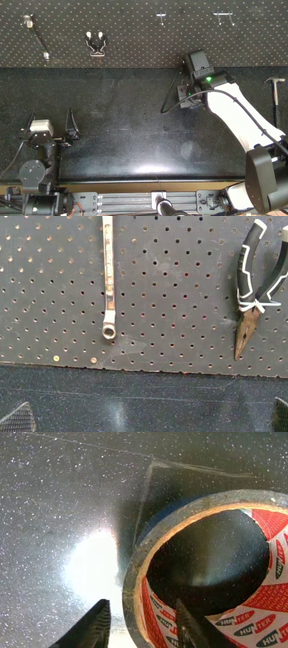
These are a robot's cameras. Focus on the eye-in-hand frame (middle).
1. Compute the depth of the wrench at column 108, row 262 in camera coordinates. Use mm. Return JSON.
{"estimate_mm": 295}
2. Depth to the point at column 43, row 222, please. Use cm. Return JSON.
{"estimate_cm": 29.7}
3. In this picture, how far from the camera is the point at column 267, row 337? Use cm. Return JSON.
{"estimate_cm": 31.4}
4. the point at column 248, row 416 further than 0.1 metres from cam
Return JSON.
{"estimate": true}
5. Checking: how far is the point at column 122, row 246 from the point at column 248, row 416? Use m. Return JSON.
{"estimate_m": 0.246}
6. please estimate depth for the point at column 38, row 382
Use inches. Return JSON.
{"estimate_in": 12.6}
